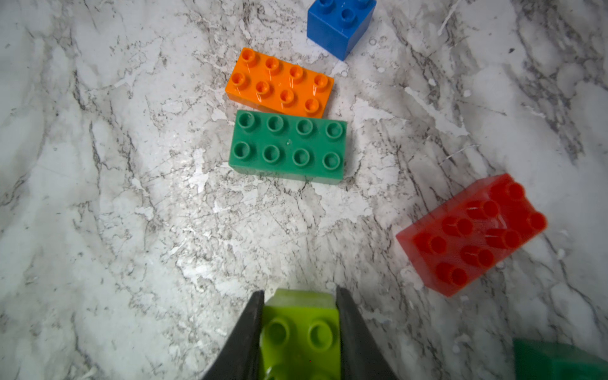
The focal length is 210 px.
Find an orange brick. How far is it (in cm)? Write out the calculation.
Pixel: (271, 85)
Edges: (232, 71), (326, 104)
Size in the image = √((326 − 232)² + (104 − 71)²) = 100 px
True size ≈ 6.2 cm
Distance = focal length × true size / size in the image = 210 × 6.2 / 100 = 13.0 cm
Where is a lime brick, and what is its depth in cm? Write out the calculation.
Pixel: (300, 318)
Edges: (260, 334), (339, 334)
Size in the image = 339 − 260 = 79 px
True size ≈ 2.8 cm
Distance = focal length × true size / size in the image = 210 × 2.8 / 79 = 7.4 cm
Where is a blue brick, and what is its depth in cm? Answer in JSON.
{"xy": [338, 19], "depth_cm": 12.9}
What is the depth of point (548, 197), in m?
0.13
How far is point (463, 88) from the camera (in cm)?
14.4
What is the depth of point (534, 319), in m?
0.12
